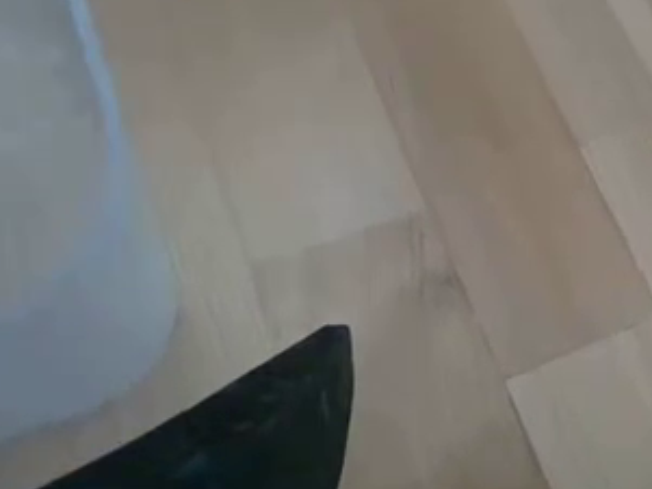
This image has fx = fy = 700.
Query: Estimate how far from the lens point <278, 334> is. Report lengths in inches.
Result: Point <278, 334> sits about 6.8 in away.
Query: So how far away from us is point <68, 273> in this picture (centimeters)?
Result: 17.7 cm from the camera.
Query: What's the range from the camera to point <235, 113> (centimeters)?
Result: I'd say 19.4 cm.
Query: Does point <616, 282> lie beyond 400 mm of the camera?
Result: No
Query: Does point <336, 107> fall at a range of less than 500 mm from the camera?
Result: Yes
